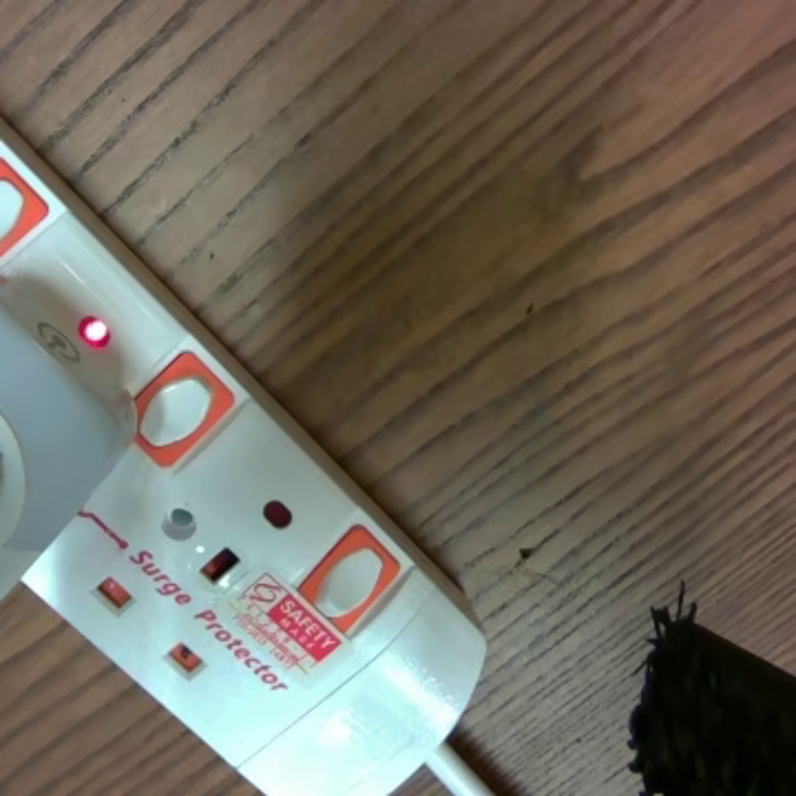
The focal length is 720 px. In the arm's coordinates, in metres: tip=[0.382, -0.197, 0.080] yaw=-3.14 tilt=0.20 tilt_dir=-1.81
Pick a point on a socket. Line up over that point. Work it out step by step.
Socket: at (268, 562)
Going straight down, the gripper lands at: (295, 484)
Gap right in the image ≈ -0.006 m
Gap up in the image ≈ -0.017 m
Image right, in the arm's axes = (cos(yaw), sin(yaw)) = (cos(-3.14), sin(-3.14)) = (-1.000, -0.002)
Image up, in the arm's axes = (-sin(yaw), cos(yaw)) = (0.002, -1.000)
Move = gap right * image right + gap up * image up = -0.006 * (-1.000, -0.002) + (-0.017) * (0.002, -1.000) = (0.006, 0.017) m
New position = tip + move = (0.382, -0.197) + (0.006, 0.017) = (0.388, -0.180) m
Length of the move = sqrt(0.006^2 + 0.017^2) = 0.018 m
Lined up already (within 0.02 m)? 0.018 < 0.02, so yes
